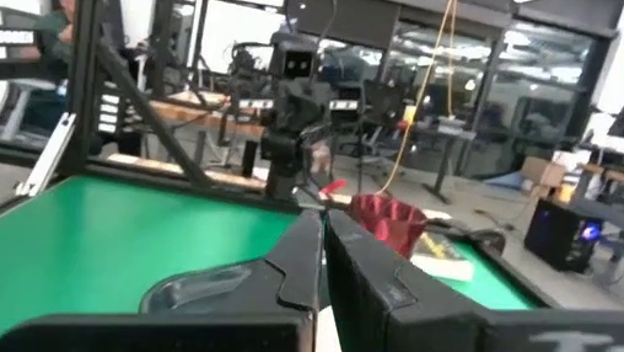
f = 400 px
Query: What's the depth to the surface at x=275, y=140? Answer in a sentence.
Result: That's 2.2 feet.
Query: What is the Euclidean distance between the surface at x=275, y=140 and the surface at x=613, y=277? Answer in a sentence.
Result: It's about 10.3 feet.
Query: Is the surface at x=487, y=342 at less than 0.3 feet from the camera? Reply YES or NO.
Result: YES.
Query: depth of the surface at x=613, y=277
Answer in a sentence.
Result: It's roughly 9.4 feet from the lens.
Query: Out of the surface at x=548, y=204 and the surface at x=355, y=249, which is closer in? Tell me briefly.
Result: Looks like the surface at x=355, y=249.
Query: What's the straight distance from the surface at x=493, y=209 over to the surface at x=487, y=342? Tell me briefly.
Result: Approximately 13.5 feet.
Query: Give the 3D distance separating the surface at x=423, y=160 and the surface at x=355, y=249. Tell me briefly.
Result: Looks like 13.9 feet.
